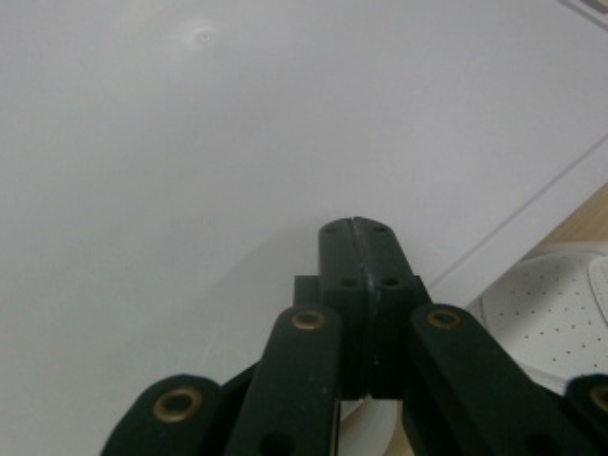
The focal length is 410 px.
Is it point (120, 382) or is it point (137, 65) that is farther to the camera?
point (137, 65)

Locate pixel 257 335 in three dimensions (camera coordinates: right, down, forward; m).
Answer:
(-0.012, 0.029, 0.111)

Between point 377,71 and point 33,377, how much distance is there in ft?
0.46

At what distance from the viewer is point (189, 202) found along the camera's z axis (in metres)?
0.13

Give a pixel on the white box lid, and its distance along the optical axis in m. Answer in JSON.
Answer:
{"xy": [196, 171], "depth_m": 0.133}

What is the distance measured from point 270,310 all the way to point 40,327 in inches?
2.47

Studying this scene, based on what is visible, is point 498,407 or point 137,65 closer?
point 498,407

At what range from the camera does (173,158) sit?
13.6 centimetres

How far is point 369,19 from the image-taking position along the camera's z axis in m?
0.16

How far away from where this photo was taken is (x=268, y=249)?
12.1 centimetres

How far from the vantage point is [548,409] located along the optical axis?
0.166 feet

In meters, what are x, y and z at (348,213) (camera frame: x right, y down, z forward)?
(0.013, -0.004, 0.123)

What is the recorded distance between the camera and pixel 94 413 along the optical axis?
10.4cm

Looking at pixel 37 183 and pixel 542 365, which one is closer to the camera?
pixel 37 183

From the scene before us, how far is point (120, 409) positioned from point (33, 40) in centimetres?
14.4

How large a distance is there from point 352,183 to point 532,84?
0.237 ft

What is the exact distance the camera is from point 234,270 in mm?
118

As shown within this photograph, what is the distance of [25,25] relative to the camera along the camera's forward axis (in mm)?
164
